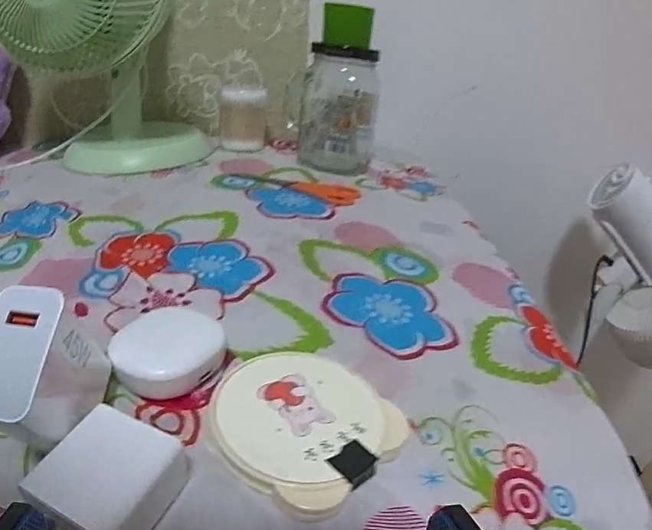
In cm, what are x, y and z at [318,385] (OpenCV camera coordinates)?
(-0.3, 5.1, 19.8)

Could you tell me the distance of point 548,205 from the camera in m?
0.701

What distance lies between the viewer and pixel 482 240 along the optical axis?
1.358 ft

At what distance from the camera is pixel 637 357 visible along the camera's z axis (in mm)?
558

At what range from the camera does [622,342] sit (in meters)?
0.580

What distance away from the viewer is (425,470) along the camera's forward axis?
177 millimetres

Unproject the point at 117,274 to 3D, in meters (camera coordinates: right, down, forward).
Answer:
(-0.127, 0.002, 0.272)

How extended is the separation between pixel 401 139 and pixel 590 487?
535 millimetres

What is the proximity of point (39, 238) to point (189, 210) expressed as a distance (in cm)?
12.2

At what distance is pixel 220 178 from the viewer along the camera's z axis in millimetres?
451

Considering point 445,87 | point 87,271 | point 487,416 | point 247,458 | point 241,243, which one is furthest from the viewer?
point 445,87

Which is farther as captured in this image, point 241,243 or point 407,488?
point 241,243

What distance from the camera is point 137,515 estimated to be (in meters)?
0.120

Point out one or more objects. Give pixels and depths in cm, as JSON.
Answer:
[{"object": "rounded white case", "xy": [167, 350], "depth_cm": 19.1}, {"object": "flat cream lid", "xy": [301, 438], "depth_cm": 17.1}, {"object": "small white cube charger", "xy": [109, 480], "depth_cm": 12.2}, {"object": "taller white charger", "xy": [14, 361], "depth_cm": 11.9}, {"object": "green desk fan", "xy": [86, 4], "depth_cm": 33.3}]

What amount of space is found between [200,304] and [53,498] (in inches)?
5.93

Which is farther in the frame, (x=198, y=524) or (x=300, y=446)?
(x=300, y=446)

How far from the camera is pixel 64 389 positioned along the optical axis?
5.31 inches

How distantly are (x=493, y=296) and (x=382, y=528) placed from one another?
8.26 inches
